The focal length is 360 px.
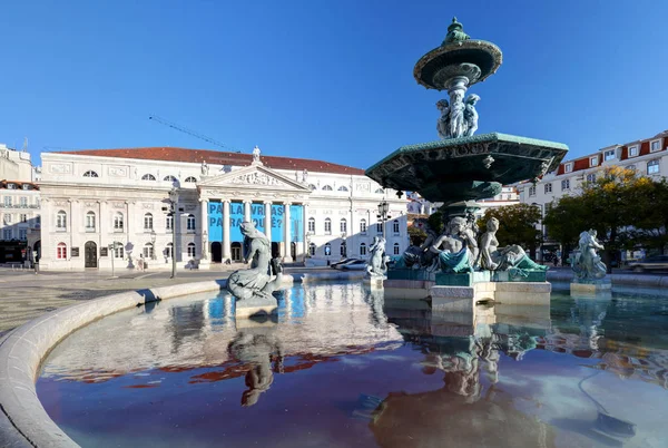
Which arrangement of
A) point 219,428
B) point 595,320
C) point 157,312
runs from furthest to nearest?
point 157,312 → point 595,320 → point 219,428

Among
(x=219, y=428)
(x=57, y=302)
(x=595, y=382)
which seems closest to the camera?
(x=219, y=428)

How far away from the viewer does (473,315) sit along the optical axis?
7332mm

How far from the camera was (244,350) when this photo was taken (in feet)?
17.1

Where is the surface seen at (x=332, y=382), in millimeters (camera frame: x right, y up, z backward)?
(-18, -1732, -3902)

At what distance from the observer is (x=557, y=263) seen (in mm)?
44469

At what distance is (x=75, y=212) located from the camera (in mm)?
48562

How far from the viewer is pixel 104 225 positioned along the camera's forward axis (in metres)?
49.6

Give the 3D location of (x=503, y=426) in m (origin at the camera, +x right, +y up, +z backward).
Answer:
(1.40, -1.67, -2.96)

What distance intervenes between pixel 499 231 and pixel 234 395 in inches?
1692

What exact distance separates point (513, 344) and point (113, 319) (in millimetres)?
7856

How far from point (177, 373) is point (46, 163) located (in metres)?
58.0

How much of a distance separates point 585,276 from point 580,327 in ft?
20.7

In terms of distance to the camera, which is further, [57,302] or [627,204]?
[627,204]

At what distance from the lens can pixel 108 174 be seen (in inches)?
1992

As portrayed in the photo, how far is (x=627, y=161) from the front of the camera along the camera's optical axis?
4594 centimetres

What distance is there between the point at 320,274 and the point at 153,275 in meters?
16.4

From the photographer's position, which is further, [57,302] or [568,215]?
[568,215]

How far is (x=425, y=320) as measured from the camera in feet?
23.7

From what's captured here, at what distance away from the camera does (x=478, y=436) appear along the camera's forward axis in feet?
9.17

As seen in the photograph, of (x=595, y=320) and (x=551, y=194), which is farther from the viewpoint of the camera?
(x=551, y=194)

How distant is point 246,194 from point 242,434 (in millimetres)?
53037

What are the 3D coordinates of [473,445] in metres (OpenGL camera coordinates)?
(1.05, -1.66, -2.68)
